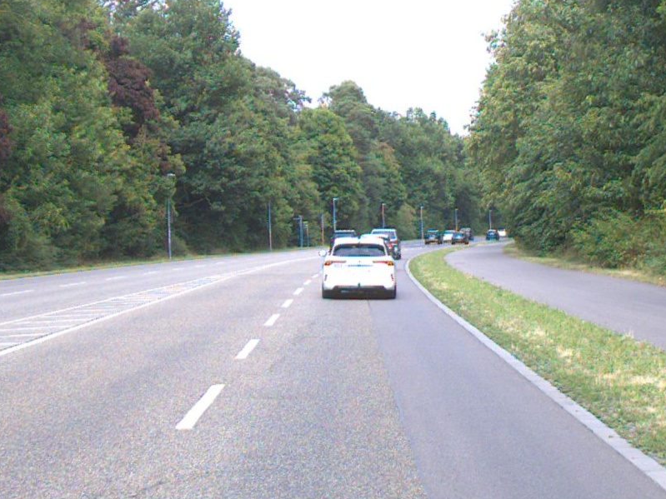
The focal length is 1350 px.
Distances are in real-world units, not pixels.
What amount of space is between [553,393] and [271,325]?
977cm

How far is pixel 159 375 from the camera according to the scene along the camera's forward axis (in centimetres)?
1461

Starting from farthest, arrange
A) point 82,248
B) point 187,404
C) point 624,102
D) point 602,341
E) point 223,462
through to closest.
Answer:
1. point 82,248
2. point 624,102
3. point 602,341
4. point 187,404
5. point 223,462

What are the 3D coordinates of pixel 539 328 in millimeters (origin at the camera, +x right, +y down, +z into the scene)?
(3145, 1145, 20387)

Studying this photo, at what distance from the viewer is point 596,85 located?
49.6 metres

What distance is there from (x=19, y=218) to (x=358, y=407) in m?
49.7

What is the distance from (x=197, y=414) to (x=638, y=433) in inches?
144

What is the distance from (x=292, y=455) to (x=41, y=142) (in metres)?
56.7

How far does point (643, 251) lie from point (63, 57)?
38.3 metres

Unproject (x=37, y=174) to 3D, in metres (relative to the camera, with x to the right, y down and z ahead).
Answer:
(-13.89, -3.36, 63.93)

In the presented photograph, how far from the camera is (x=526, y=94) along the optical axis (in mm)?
78834

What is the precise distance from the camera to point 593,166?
47.0 meters

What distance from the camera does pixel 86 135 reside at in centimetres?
7023

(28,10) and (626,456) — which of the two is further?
(28,10)

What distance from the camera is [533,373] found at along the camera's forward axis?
14.7 meters

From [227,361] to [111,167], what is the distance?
55272mm

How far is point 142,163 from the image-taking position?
77.4m

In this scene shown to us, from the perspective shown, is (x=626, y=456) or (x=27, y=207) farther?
(x=27, y=207)

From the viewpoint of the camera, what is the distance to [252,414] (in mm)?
11338

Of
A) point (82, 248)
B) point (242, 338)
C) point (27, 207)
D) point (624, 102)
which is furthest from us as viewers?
point (82, 248)

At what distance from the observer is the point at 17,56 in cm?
7956

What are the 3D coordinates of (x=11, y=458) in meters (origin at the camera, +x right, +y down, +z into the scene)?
(-2.17, 1.35, 9.21)
